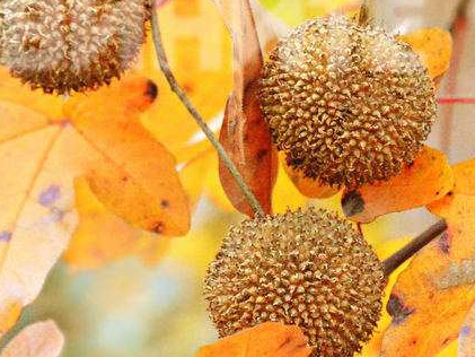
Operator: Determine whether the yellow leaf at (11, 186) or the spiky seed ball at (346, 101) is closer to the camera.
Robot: spiky seed ball
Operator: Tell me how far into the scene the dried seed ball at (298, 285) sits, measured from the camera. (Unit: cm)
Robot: 13.8
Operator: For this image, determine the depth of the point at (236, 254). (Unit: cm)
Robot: 14.2
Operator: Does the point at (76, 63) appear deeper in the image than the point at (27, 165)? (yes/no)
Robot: No
